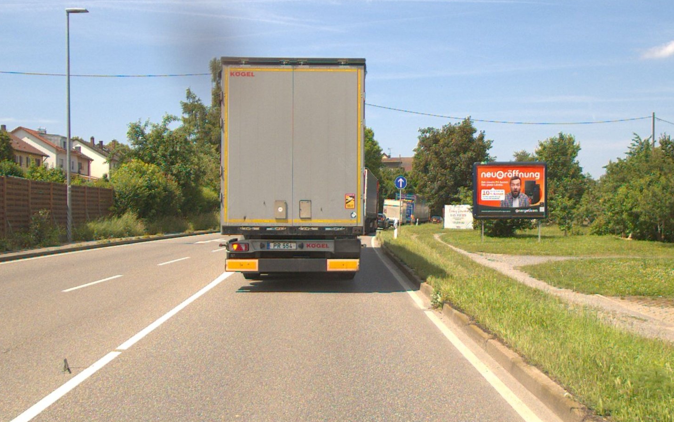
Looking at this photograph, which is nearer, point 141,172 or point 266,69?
point 266,69

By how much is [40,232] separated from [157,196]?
12.6m

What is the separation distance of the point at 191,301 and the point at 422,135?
6085 cm

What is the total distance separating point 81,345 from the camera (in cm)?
834

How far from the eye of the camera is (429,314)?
10.8 metres

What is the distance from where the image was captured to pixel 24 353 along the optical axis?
7.87 metres

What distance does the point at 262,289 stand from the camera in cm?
1384

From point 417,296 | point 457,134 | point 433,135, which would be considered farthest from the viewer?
point 433,135

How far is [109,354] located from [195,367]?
1.11m

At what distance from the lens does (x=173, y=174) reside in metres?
43.0

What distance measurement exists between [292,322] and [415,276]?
601 centimetres

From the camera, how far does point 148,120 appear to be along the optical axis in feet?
143

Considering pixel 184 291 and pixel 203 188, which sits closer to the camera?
pixel 184 291

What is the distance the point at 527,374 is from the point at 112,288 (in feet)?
30.8

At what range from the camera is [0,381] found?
261 inches

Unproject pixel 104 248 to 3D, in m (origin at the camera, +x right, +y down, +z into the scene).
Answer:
(-7.95, 1.21, 25.91)

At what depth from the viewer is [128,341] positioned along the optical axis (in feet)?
28.1

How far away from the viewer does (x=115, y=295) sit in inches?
506

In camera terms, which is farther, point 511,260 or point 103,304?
point 511,260

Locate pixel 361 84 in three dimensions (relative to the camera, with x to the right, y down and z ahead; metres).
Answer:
(0.43, -2.12, 13.24)

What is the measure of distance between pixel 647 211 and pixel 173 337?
32.5m

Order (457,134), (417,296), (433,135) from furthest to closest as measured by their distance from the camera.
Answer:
1. (433,135)
2. (457,134)
3. (417,296)

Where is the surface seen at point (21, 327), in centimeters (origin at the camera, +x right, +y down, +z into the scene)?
(-393, 138, 945)
